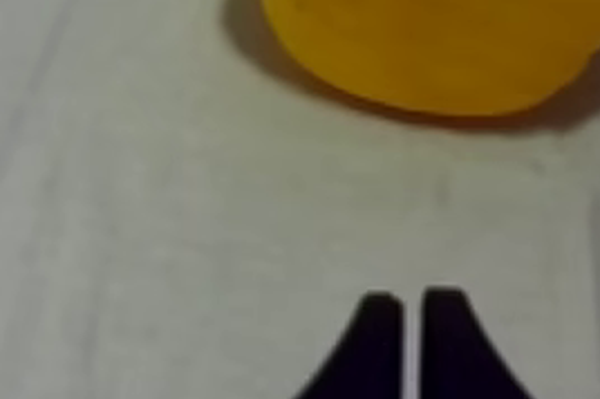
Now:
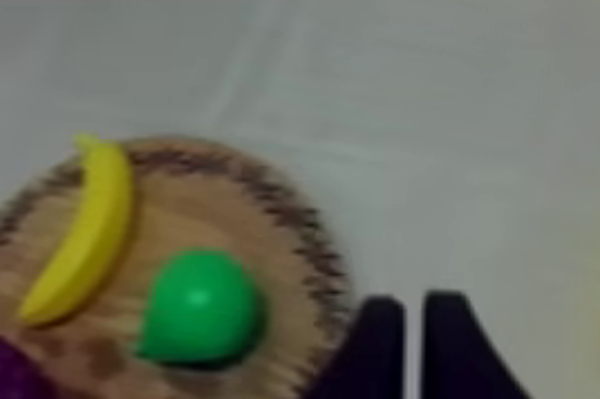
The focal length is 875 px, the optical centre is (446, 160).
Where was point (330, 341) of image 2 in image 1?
out of view
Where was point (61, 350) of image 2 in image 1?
out of view
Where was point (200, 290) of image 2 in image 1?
out of view
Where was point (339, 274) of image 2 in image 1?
out of view
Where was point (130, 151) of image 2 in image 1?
out of view
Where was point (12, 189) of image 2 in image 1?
out of view
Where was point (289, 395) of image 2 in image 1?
out of view
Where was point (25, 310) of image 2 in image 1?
out of view
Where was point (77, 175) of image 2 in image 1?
out of view
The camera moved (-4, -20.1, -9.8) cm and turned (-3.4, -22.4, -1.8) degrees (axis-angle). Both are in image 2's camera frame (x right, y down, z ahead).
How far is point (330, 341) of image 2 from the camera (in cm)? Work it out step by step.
In image 1: out of view, so can't triangulate
Estimated depth ≈ 49.0 cm
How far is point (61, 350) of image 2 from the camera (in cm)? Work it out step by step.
In image 1: out of view, so can't triangulate
Estimated depth ≈ 51.3 cm
